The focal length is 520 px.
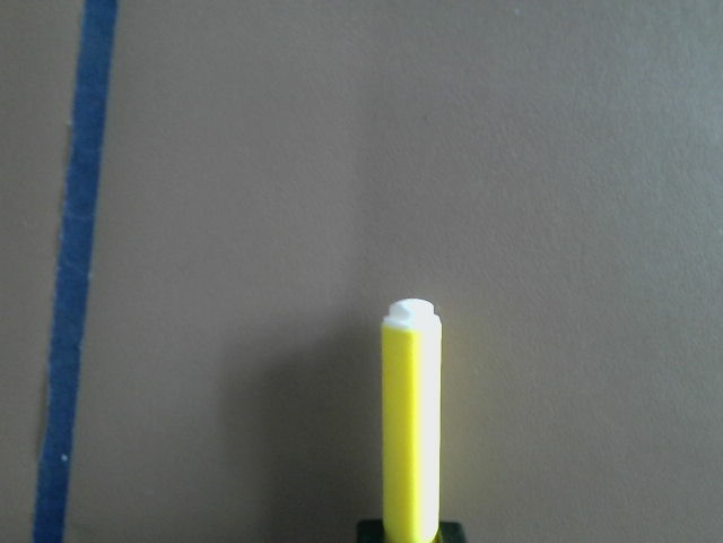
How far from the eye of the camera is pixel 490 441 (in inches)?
6.06

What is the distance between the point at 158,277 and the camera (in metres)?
0.154

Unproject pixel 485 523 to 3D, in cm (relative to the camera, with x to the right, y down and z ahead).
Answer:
(3.6, 7.6, 15.6)

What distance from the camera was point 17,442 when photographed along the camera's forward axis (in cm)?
15.9

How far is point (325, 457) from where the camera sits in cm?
15.6

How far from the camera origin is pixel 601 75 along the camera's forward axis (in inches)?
5.76

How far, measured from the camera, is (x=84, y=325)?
15.6cm

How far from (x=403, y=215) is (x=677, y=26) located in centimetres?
9.2

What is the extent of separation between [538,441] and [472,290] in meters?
0.049

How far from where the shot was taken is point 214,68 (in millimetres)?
150

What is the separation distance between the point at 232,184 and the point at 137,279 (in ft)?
0.131

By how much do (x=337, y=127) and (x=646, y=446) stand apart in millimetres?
129

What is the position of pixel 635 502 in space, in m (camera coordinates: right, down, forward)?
(0.081, 0.069, 0.154)

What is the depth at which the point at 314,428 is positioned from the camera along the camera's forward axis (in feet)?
0.511

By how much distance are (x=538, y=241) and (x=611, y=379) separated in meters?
0.046

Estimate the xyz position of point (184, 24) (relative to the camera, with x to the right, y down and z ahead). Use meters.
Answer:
(-0.051, -0.070, 0.149)

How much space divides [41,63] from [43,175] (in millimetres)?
32

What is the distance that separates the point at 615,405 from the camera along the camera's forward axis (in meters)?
0.152
